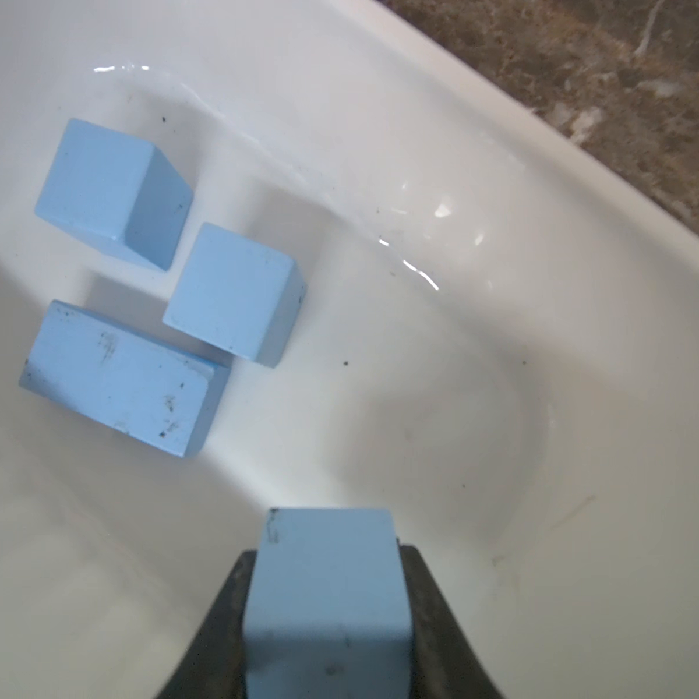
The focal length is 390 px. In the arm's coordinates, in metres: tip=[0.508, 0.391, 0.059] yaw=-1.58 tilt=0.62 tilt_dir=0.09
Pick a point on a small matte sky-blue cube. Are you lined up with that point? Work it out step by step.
Small matte sky-blue cube: pixel (325, 592)
Going straight down, the gripper lands at: (329, 569)
Gap right in the image: about 0.001 m
Gap up in the image: about 0.005 m (as if seen from straight overhead; perspective puts the point's pixel below the landing spot)
Image right, in the arm's axes = (cos(yaw), sin(yaw)) = (cos(-1.58), sin(-1.58)) = (-0.009, -1.000)
Image up, in the arm's axes = (-sin(yaw), cos(yaw)) = (1.000, -0.009)
Move = gap right * image right + gap up * image up = 0.001 * (-0.009, -1.000) + 0.005 * (1.000, -0.009) = (0.005, -0.001) m
New position = tip + move = (0.508, 0.391) + (0.005, -0.001) = (0.513, 0.390) m
Distance to move = sqrt(0.005^2 + (-0.001)^2) = 0.005 m
Lined up (within 0.02 m)? 0.005 < 0.02, so yes
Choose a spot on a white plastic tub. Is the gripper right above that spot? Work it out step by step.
White plastic tub: pixel (618, 290)
Going straight down, the gripper lands at: (329, 569)
Gap right in the image: about 0.060 m
Gap up in the image: about 0.060 m
Image right, in the arm's axes = (cos(yaw), sin(yaw)) = (cos(-1.58), sin(-1.58)) = (-0.009, -1.000)
Image up, in the arm's axes = (-sin(yaw), cos(yaw)) = (1.000, -0.009)
Move = gap right * image right + gap up * image up = 0.060 * (-0.009, -1.000) + 0.060 * (1.000, -0.009) = (0.059, -0.061) m
New position = tip + move = (0.508, 0.391) + (0.059, -0.061) = (0.567, 0.330) m
Distance to move = sqrt(0.059^2 + (-0.061)^2) = 0.085 m
Lined up (within 0.02 m)? 0.085 >= 0.02, so no
